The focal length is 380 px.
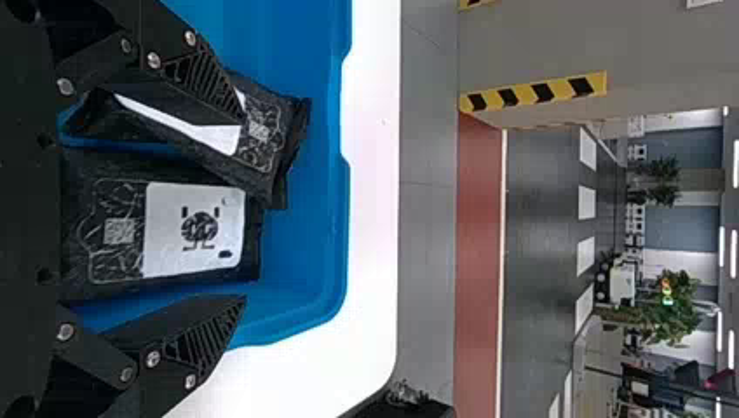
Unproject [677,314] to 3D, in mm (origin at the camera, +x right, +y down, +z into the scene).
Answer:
(5761, 2049, 7163)

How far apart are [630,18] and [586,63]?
0.257 m

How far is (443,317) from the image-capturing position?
7.396ft

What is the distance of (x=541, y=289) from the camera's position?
4172mm

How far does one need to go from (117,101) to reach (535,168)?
162.68 inches

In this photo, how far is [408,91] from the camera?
6.243 ft

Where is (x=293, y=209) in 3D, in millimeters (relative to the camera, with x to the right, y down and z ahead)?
(-63, 2, 292)

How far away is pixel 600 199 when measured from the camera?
8096 millimetres

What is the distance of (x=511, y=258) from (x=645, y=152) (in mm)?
10396

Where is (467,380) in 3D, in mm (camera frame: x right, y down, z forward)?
(675, 1267, 2749)

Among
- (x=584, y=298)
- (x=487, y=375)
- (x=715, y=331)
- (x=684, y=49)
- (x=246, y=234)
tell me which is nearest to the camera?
(x=246, y=234)

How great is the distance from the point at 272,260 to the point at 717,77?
2.221 meters

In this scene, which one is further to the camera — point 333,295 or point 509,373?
point 509,373

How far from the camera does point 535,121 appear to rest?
101.49 inches

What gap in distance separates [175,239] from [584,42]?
7.388 feet

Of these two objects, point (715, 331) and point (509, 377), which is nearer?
point (509, 377)

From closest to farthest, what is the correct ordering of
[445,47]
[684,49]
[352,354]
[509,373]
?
[352,354], [684,49], [445,47], [509,373]

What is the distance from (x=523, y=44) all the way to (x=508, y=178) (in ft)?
4.344

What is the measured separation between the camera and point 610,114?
233.5cm

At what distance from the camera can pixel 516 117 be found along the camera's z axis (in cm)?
247.3

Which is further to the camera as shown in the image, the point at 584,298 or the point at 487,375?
the point at 584,298

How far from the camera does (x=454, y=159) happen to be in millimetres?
2320

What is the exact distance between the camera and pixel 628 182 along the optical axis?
11369mm
